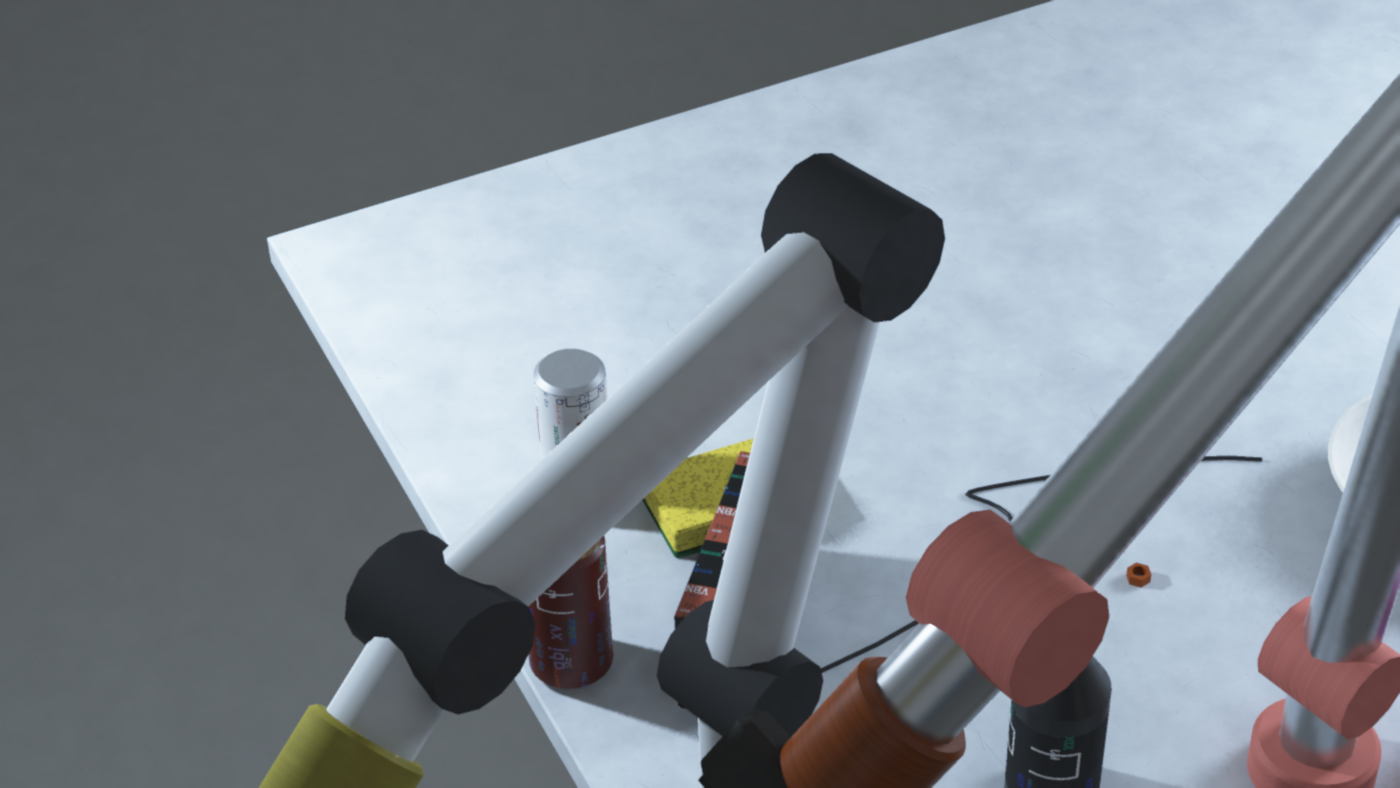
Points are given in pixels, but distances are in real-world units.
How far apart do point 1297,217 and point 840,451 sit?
1.008 ft

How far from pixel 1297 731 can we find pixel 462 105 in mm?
2485

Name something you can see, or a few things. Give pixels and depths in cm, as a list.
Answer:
- nut (1138, 579): 183.5 cm

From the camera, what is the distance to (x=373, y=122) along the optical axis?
3.891 m

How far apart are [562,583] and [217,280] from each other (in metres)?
2.019

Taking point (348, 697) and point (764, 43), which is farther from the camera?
point (764, 43)

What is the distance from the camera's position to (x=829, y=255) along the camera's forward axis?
1351 millimetres

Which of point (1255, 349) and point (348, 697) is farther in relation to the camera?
point (348, 697)

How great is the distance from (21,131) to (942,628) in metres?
3.004

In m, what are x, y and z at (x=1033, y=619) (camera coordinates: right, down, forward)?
(0.152, 0.103, 1.142)

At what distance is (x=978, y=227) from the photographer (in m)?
2.166

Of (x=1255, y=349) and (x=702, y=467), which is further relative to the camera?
(x=702, y=467)

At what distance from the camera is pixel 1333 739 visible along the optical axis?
164.4 cm

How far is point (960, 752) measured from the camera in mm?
1209

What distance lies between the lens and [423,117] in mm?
3898

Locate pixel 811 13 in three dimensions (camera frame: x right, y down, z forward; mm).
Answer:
(182, -620, 4090)

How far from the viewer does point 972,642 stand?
1.163 meters

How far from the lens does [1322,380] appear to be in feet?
6.580
